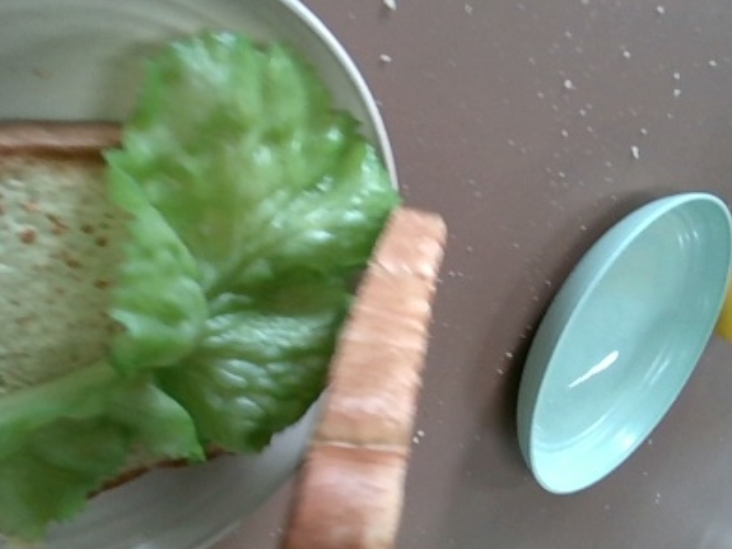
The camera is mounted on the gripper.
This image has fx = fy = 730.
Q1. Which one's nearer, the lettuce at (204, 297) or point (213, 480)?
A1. the lettuce at (204, 297)

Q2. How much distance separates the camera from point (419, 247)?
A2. 18.4 cm

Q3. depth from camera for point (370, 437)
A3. 13.5 cm

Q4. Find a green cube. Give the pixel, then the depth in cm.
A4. I don't see any green cube in this image.

